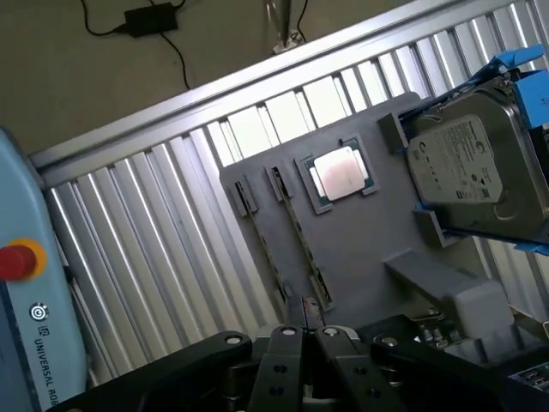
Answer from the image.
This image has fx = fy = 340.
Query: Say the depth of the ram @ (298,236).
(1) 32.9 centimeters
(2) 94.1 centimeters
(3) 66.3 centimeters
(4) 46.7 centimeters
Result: 1
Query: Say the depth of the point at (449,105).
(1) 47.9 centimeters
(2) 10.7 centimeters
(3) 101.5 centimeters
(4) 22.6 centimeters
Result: 4
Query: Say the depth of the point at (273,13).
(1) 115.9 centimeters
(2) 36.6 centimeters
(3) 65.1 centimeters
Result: 1
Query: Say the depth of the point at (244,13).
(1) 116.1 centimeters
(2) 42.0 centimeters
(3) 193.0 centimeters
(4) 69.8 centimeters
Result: 1
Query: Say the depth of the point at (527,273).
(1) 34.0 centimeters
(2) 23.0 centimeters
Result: 1
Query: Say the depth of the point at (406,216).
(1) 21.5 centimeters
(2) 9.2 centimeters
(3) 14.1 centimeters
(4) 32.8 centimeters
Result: 4
